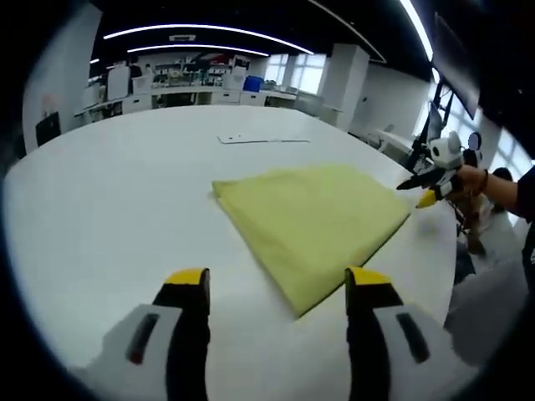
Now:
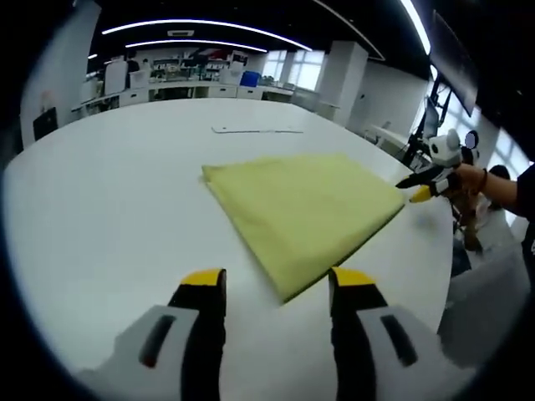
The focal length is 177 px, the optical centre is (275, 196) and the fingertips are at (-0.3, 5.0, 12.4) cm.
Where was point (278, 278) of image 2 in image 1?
[292, 294]
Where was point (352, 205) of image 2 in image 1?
[360, 218]
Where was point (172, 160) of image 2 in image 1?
[180, 174]
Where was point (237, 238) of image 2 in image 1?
[251, 256]
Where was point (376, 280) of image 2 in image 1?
[392, 280]
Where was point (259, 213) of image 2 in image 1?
[271, 230]
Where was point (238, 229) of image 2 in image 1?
[252, 247]
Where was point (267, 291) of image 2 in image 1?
[282, 307]
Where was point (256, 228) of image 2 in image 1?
[269, 246]
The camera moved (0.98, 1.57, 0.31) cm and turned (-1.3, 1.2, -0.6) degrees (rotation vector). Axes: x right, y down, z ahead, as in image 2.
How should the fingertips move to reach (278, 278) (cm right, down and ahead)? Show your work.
In image 1: (292, 294)
Lens distortion: too large to triangulate
Depth by eye: about 15.0 cm
Right of the camera: about 0.2 cm
Down from the camera: about 7.5 cm
From the fingertips = (right, down, depth) - fingertips = (0.2, 7.5, 15.0) - (-0.3, 5.0, 12.4) = (0.5, 2.5, 2.6) cm
Between the fingers? no
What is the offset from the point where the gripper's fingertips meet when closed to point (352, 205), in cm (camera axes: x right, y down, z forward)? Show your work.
In image 1: (360, 218)
Lens distortion: small
Without the rotation = (360, 218) rotated by (1.3, -1.2, 0.6) degrees = (355, 215)
Parallax in y = 215 - 205 = 10 px
Pixels from centre = 215 - 196 = 19 px
Depth = (focal length * move down - pixels from centre * move ahead) / parallax = (177 * 1.57 - 19 * 0.31) / 10 = (277.89 - 5.89) / 10 = 272 / 10 = 27.2 cm
Right of the camera: about 12.7 cm
Down from the camera: about 1.5 cm
From the fingertips = (right, down, depth) - fingertips = (12.7, 1.5, 27.2) - (-0.3, 5.0, 12.4) = (13.0, -3.5, 14.8) cm
Between the fingers? no
